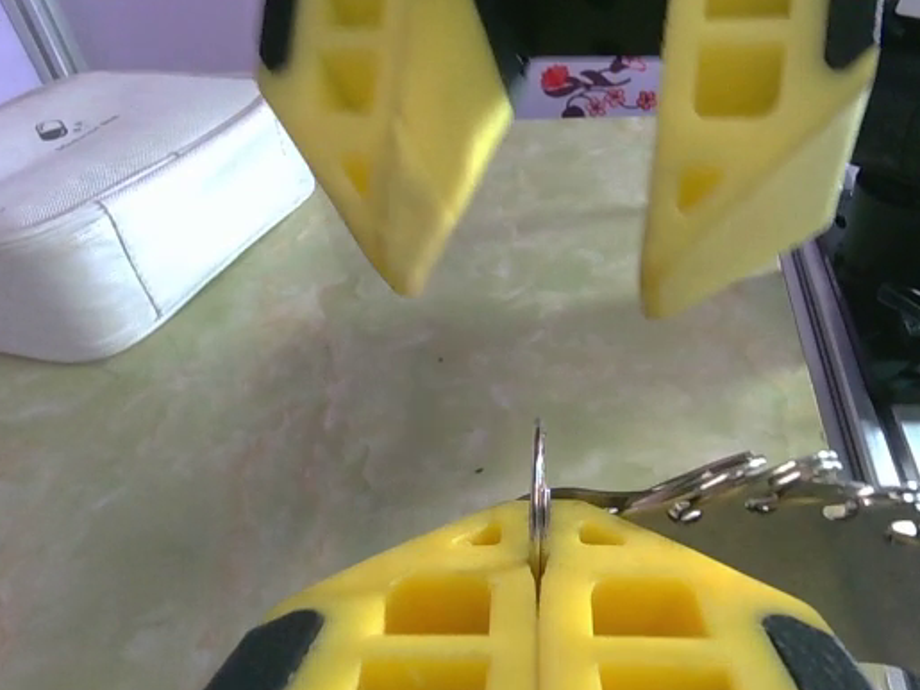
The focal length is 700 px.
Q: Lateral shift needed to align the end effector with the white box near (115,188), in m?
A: Left by 0.25 m
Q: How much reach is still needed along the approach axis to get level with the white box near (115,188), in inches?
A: 12 in
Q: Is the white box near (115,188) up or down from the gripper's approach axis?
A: Down
